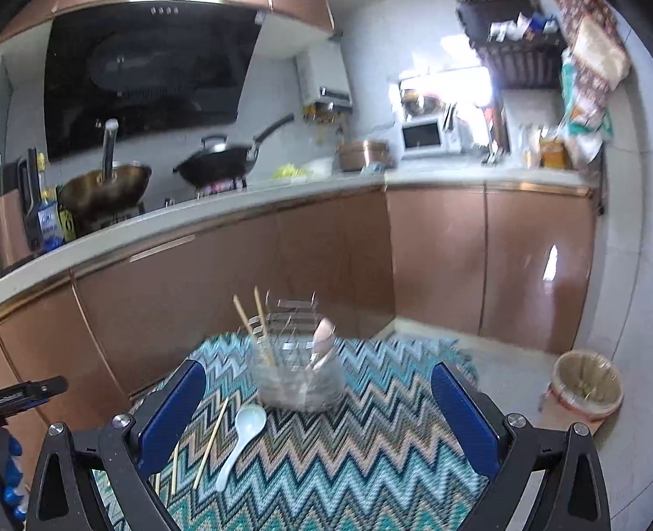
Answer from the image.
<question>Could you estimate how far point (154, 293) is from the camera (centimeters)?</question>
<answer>52.2</answer>
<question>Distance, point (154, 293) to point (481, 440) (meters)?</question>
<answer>0.636</answer>
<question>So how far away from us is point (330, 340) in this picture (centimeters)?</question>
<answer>34.7</answer>
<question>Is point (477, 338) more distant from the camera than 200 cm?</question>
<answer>No.</answer>
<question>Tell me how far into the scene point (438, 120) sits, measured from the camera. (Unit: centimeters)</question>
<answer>131.1</answer>
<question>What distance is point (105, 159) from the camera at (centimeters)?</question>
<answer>43.8</answer>
